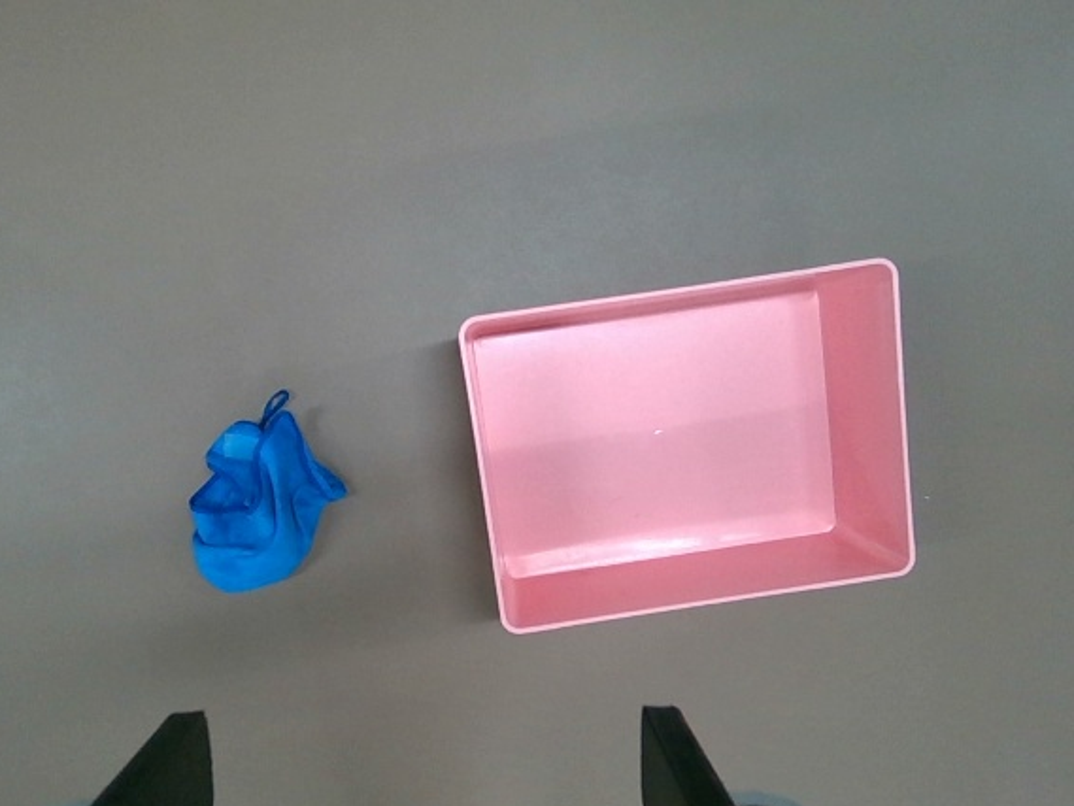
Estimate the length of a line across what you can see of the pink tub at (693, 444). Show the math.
Actual span ≈ 33.3 cm
Edges: (481, 477), (903, 416)
Span in pixels = √((903 - 481)² + (477 - 416)²) = 426 px
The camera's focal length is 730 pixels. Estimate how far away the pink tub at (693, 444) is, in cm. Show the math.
Distance = focal length · actual span / span in pixels = 730 · 33.3 / 426 = 57.1 cm
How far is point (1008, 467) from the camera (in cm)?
63.8
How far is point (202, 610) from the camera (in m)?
0.654
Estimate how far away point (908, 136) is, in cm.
59.4
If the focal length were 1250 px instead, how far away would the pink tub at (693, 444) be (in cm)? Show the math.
Distance = focal length · actual span / span in pixels = 1250 · 33.3 / 426 = 97.7 cm
